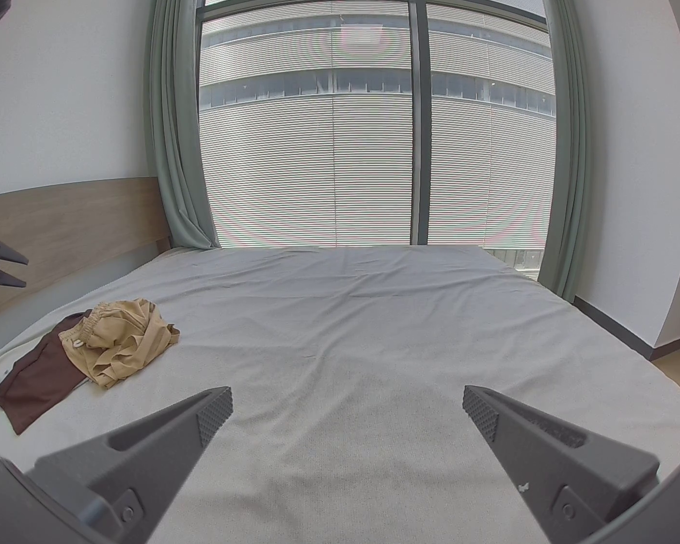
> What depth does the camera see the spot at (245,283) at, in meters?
That's 0.939 meters.
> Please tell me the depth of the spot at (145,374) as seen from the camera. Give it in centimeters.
Estimated at 45.7 centimeters.
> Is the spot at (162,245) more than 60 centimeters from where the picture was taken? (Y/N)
Y
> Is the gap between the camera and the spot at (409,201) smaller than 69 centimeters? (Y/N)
N
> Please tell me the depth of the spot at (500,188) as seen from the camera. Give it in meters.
Depth: 1.358 meters.
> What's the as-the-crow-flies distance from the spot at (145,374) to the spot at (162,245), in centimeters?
The distance is about 124.3 centimeters.
